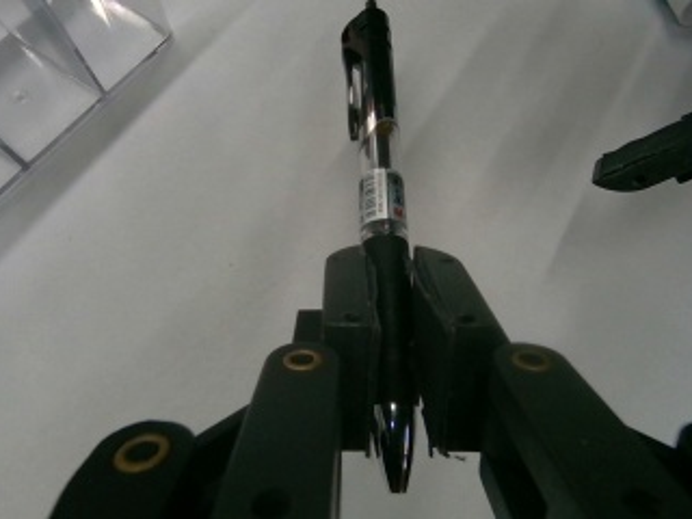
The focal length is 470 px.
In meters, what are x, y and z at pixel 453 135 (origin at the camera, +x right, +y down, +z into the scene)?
(0.043, -0.050, 0.190)

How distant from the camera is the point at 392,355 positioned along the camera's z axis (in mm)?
86

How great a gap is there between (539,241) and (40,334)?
17.9cm

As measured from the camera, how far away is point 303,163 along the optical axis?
183mm

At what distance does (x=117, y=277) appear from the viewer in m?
0.164

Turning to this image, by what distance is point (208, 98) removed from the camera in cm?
19.2

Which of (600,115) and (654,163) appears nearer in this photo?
(654,163)

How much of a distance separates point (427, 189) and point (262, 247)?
66 millimetres

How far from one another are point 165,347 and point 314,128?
0.101m

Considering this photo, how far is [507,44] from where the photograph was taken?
0.208 metres

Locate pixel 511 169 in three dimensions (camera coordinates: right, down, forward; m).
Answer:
(0.065, -0.035, 0.185)

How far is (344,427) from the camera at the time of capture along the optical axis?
75mm

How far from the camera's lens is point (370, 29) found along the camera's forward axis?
13.4 cm

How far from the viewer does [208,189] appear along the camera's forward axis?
17.8cm

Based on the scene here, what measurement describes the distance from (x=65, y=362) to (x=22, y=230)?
54 mm

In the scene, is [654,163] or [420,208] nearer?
[654,163]

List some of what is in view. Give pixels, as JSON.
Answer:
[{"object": "clear barrel", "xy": [379, 163]}]
